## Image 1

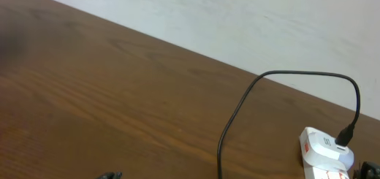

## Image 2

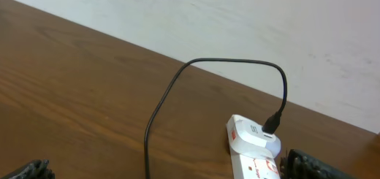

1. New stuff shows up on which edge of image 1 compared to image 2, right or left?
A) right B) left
B) left
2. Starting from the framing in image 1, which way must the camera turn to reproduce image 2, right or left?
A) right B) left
A) right
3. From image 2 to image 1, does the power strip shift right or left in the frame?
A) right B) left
A) right
